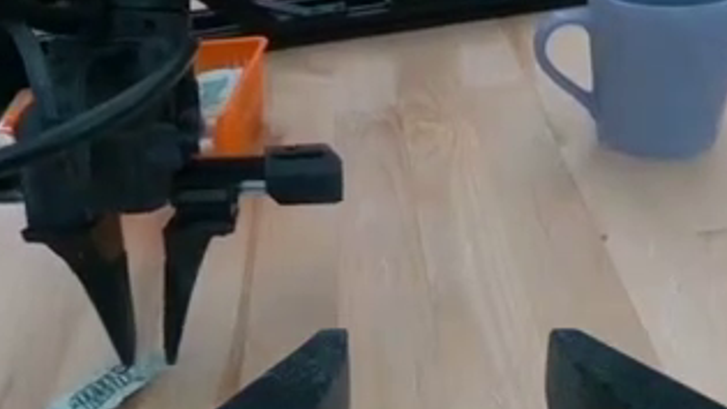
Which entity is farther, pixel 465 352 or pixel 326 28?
pixel 326 28

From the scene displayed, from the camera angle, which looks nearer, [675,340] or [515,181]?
[675,340]

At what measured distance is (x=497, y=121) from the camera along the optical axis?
501 mm

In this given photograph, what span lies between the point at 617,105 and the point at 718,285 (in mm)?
127

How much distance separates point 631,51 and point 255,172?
0.22m

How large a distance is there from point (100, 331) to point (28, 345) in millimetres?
37

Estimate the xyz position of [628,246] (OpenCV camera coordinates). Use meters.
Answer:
(0.137, 0.022, 0.383)

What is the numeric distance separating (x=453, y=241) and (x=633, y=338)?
0.11 metres

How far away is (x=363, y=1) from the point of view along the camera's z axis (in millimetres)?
660

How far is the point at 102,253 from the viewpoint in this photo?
321 mm

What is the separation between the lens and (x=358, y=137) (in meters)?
0.51

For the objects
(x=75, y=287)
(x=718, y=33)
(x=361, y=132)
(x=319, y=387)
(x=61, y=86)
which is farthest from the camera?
(x=361, y=132)

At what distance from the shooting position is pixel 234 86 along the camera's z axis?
48.3 centimetres

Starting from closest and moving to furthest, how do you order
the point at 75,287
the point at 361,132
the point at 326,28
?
the point at 75,287, the point at 361,132, the point at 326,28

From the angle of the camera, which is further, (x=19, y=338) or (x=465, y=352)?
(x=19, y=338)

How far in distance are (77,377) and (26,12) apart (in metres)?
0.18

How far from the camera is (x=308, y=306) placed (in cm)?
38.1

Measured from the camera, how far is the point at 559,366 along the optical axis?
0.323 feet

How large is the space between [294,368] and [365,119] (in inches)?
17.61

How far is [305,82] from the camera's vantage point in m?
0.59

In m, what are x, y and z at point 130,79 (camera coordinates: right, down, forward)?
(-0.089, -0.048, 0.289)

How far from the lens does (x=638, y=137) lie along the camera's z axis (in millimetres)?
435

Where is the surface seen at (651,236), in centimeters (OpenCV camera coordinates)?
(15.0, 1.7, 38.5)
